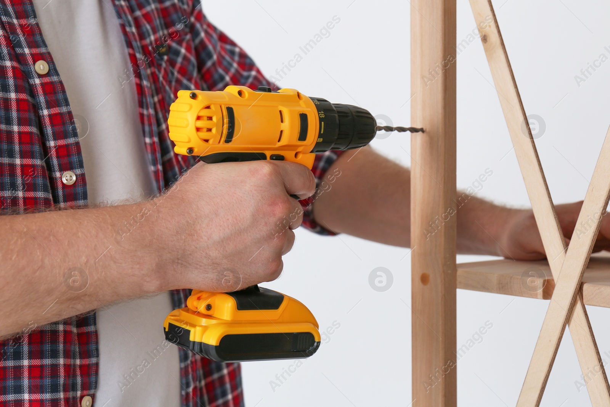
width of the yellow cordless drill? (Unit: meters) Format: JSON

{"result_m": 0.184}

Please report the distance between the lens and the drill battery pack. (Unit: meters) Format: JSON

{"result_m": 0.605}

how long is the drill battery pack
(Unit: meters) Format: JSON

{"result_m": 0.116}

